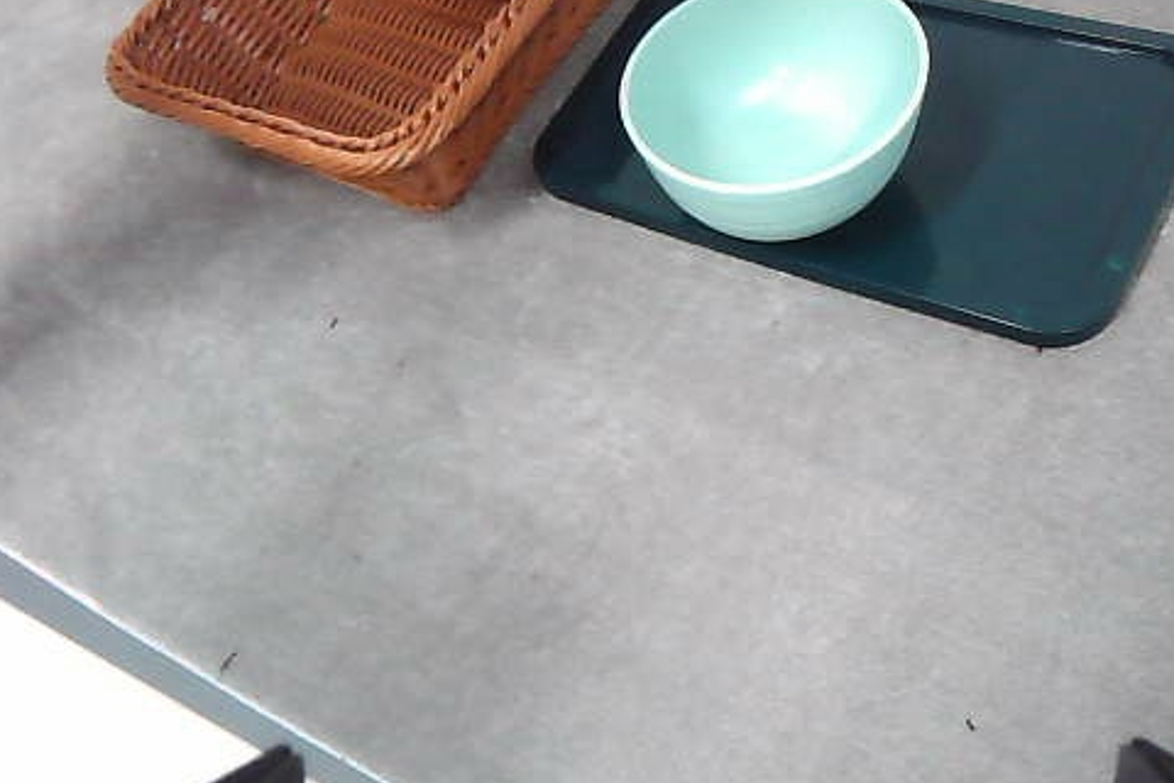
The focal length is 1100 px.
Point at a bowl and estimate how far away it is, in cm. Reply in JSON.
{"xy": [774, 89], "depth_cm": 47.3}
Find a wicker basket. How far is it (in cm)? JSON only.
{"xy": [343, 52], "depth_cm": 55.6}
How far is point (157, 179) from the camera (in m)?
0.55
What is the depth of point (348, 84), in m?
0.55
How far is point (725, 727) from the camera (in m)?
0.37
